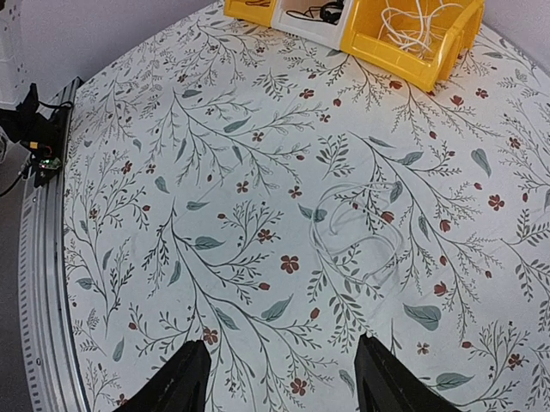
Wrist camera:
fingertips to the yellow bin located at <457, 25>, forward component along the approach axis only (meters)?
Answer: 0.213 m
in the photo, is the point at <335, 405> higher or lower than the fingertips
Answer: lower
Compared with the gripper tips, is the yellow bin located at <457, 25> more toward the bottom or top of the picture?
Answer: top
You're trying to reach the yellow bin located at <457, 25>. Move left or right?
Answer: right
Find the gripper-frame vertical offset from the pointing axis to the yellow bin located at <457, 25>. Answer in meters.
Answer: 0.158 m up
